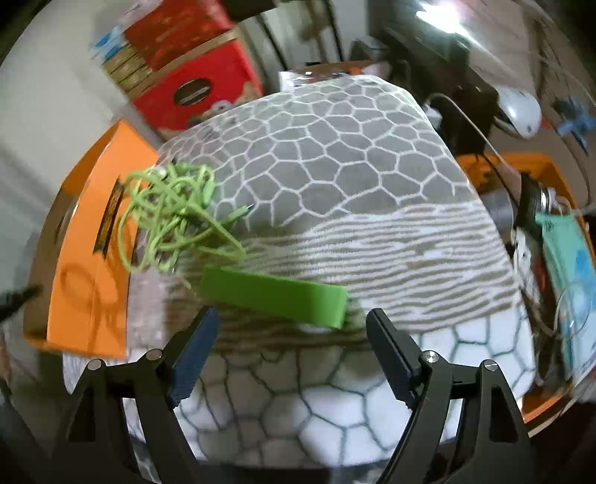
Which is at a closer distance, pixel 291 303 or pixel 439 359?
pixel 439 359

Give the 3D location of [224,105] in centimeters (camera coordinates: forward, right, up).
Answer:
(53.5, -19.4, 39.5)

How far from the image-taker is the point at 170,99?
18.23 inches

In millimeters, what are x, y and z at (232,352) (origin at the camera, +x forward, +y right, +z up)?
(144, -42, -73)

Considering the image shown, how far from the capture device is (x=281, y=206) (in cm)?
18.5

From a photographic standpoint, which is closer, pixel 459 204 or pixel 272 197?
pixel 459 204

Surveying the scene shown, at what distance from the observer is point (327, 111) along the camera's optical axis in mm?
226

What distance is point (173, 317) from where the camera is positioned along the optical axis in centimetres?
17.0

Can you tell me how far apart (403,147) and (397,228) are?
88 mm

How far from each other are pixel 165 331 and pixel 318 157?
0.677 ft

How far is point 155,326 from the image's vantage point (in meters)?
0.171

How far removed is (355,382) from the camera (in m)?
0.114

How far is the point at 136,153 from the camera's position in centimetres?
24.1

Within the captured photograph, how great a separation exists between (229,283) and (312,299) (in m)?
0.059

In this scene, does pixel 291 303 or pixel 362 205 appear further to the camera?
pixel 362 205

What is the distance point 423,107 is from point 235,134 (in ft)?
1.163

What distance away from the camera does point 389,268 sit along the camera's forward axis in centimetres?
14.0

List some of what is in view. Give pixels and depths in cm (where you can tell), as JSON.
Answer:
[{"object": "green block", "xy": [276, 296], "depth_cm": 13.2}, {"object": "tangled green cord", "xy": [171, 209]}, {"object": "white mouse", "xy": [520, 112]}, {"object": "patterned blanket", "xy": [335, 168], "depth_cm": 18.7}]
